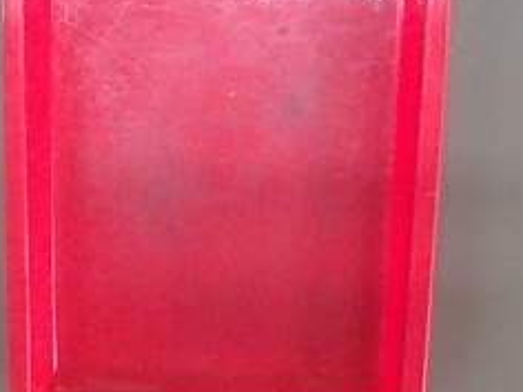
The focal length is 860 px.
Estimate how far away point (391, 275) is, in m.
0.551
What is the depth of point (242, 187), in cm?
55.0
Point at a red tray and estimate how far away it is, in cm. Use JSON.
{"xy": [224, 87], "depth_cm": 54.0}
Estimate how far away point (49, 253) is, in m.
0.559
